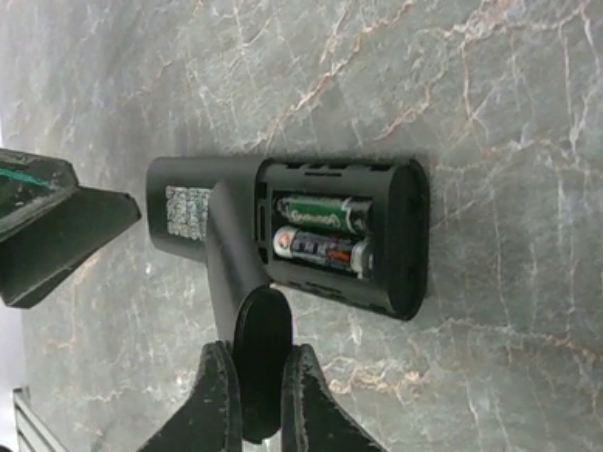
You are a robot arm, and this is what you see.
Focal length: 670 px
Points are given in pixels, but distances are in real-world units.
(1) Tell me how far it is between the point at (x=402, y=352) and the point at (x=41, y=116). A rough figure will do.
Solution: 40 centimetres.
(2) Checking: how far is the point at (x=276, y=71) from my camera right now? A rough figure will do.
Solution: 22 centimetres.
(3) Of the two, the point at (x=540, y=243) and the point at (x=402, y=352), which one is farther back?
Solution: The point at (x=402, y=352).
(4) The point at (x=541, y=118) or the point at (x=439, y=143): which one is nearer the camera?
Solution: The point at (x=541, y=118).
